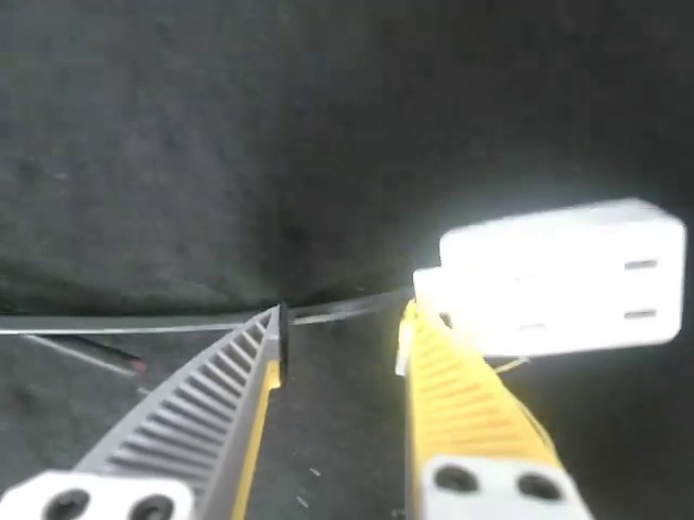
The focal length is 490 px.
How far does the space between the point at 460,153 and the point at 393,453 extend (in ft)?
0.290

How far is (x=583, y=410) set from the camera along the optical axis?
5.60 inches

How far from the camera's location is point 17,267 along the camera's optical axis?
12.6cm

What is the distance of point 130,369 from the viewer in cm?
13.6

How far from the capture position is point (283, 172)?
121mm

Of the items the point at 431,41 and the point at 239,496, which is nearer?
the point at 239,496

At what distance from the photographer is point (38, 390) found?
13.7 cm

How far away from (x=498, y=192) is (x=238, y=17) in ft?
0.243

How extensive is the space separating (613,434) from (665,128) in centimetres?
8.7

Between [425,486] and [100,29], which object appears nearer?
[425,486]

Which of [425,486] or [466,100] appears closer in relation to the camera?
[425,486]

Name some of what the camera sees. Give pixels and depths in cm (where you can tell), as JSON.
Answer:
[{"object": "thin cable", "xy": [164, 323]}, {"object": "white outlet block", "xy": [558, 276], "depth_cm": 11.1}]

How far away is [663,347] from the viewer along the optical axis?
137 millimetres

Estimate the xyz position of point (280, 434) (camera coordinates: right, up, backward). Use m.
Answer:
(-0.016, -0.053, -0.143)

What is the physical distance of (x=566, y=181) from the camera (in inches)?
4.84

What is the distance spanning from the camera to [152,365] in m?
0.136

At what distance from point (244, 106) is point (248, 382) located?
0.207 feet

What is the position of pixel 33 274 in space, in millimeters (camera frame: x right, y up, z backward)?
(-77, -6, -127)
